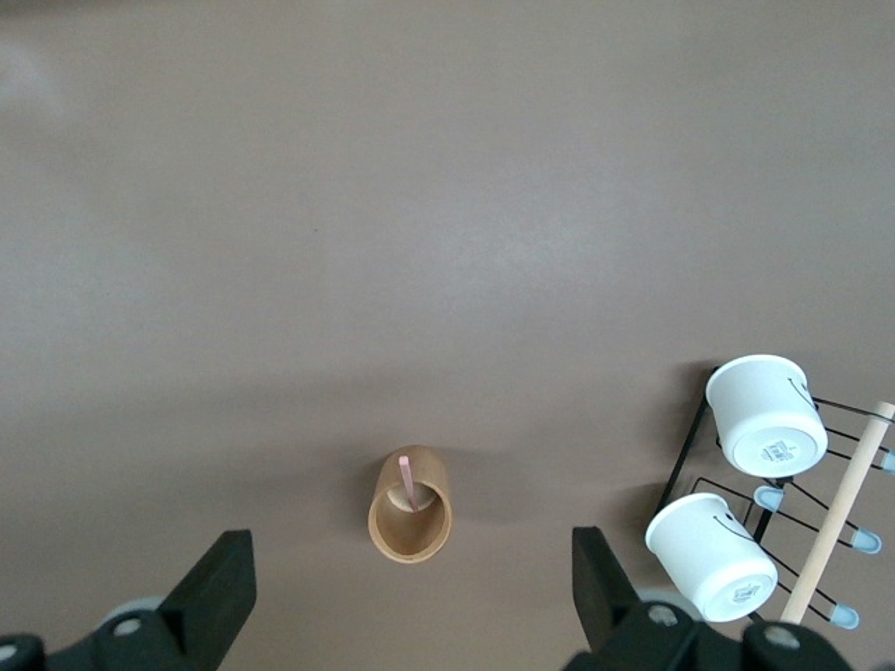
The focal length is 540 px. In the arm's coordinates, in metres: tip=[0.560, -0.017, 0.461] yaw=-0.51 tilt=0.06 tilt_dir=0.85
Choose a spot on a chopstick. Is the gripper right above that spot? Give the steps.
Chopstick: pixel (407, 482)
Where the gripper would land: (433, 365)
Offset right in the picture ≈ -0.024 m
Offset up in the picture ≈ -0.097 m
Picture right, in the arm's axes = (cos(yaw), sin(yaw)) = (cos(-0.51), sin(-0.51)) = (0.873, -0.488)
Picture up, in the arm's axes = (-sin(yaw), cos(yaw)) = (0.488, 0.873)
Move = offset right × picture right + offset up × picture up = -0.024 × (0.873, -0.488) + (-0.097) × (0.488, 0.873) = (-0.068, -0.073) m
Target = tip + move = (0.560, -0.017) + (-0.068, -0.073) = (0.492, -0.090) m
Distance to move = √((-0.068)² + (-0.073)²) = 0.100 m
Lined up (within 0.02 m)? 0.100 ≥ 0.02, so no
